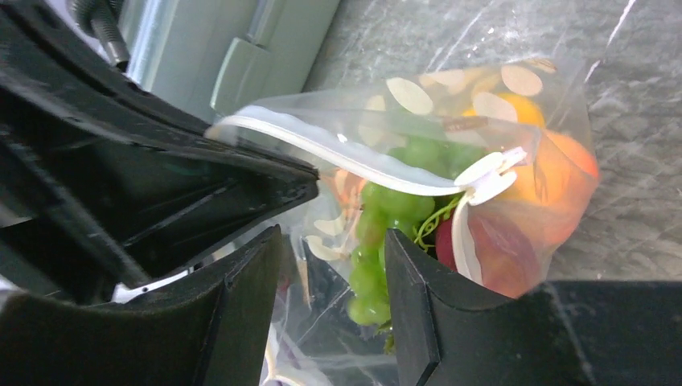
> Give me the depth of the surface at 17,125. (in cm) Reply in plain English.
That's 9.6 centimeters.
> The surface at 88,127 and the surface at 568,274: how much farther off is the second one? (in cm) Reply in plain English.
18.4 centimeters farther.
> Of the surface at 665,207 and the surface at 88,245, which is a longer way from the camera? Reply in plain English.
The surface at 665,207 is further away.
> The surface at 590,228 and the surface at 218,29: which one is nearer to the camera? Reply in plain English.
The surface at 590,228 is in front.
